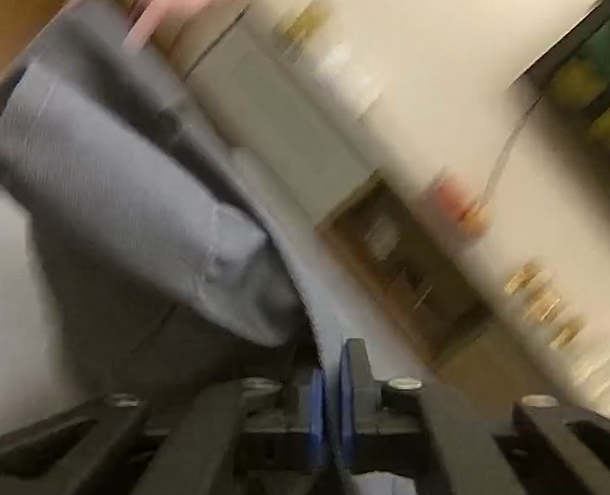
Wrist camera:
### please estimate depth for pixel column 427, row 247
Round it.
Estimated at 1.9 metres.

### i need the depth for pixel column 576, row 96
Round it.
About 1.7 metres from the camera.

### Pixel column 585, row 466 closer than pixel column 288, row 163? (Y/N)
Y

